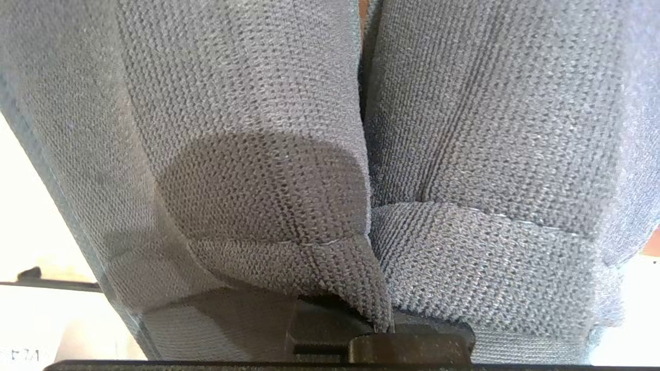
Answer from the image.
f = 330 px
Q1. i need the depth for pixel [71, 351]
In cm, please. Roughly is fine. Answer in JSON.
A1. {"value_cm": 36}

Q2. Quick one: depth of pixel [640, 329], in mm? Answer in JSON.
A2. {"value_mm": 649}

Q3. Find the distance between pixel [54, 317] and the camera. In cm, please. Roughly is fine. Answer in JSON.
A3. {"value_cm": 37}

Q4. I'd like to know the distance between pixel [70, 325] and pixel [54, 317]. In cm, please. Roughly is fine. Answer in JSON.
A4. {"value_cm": 2}

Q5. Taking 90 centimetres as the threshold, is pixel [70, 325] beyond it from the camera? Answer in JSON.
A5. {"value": false}

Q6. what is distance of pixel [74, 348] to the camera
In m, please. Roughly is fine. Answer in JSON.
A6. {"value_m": 0.36}

